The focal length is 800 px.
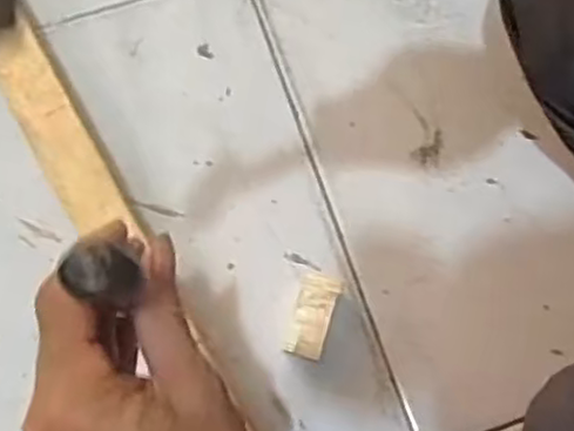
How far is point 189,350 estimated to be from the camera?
345 millimetres

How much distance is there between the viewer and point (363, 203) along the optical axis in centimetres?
59.5

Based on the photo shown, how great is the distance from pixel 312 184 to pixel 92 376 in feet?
1.013

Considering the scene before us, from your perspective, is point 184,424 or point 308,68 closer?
point 184,424

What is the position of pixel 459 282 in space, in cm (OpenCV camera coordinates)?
(12.6, 4.9, 58.1)

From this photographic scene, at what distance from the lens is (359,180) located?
59.9 cm

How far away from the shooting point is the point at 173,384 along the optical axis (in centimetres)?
33.1

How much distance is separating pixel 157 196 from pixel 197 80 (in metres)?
0.097

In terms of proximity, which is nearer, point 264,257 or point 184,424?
point 184,424

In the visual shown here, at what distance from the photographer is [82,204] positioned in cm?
52.6

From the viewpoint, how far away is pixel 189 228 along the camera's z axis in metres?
0.587

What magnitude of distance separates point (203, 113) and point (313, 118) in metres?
0.084

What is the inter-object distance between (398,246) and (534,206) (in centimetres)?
10.7

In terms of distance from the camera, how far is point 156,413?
31.9 centimetres

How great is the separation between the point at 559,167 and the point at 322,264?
19.4cm

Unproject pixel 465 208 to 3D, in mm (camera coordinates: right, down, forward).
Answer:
(133, -5, 592)

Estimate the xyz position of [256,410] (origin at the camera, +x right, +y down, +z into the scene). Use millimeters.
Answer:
(-21, 134, 551)

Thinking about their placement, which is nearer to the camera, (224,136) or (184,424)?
(184,424)

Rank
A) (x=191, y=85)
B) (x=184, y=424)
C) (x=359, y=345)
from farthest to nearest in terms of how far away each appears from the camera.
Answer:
(x=191, y=85) > (x=359, y=345) > (x=184, y=424)

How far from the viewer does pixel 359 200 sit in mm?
596

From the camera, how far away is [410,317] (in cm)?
57.1

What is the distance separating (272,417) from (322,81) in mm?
251

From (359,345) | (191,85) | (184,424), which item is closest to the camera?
(184,424)
